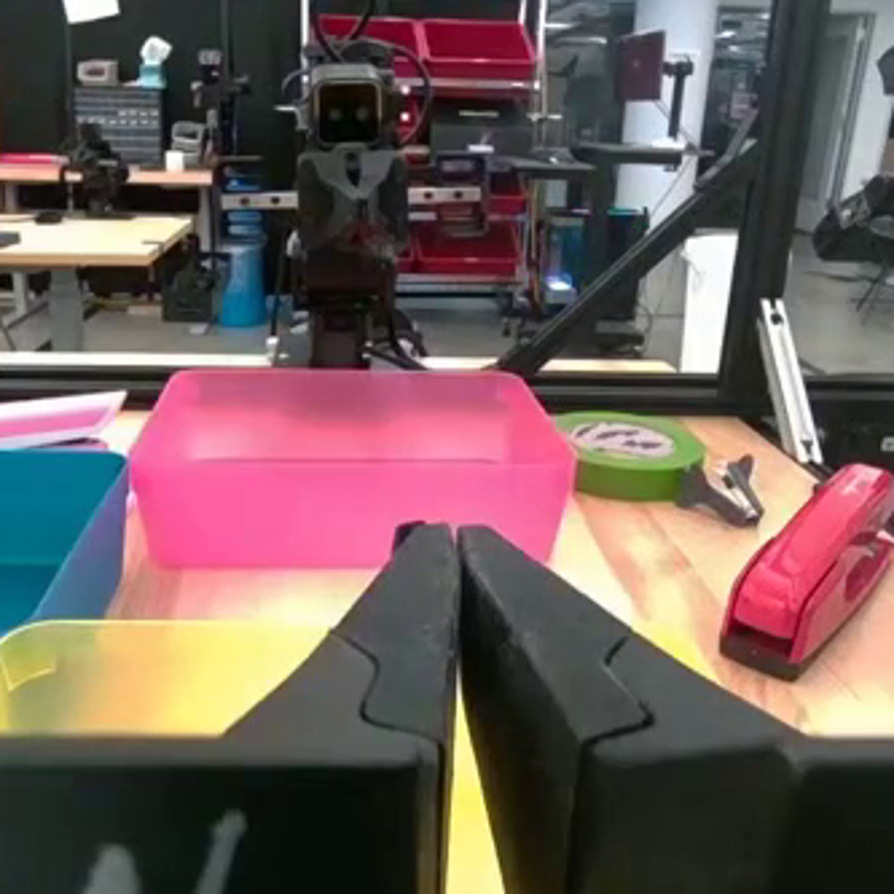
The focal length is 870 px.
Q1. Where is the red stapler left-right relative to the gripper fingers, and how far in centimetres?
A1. right: 20.1 cm

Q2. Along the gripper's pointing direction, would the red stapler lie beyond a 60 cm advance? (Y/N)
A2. N

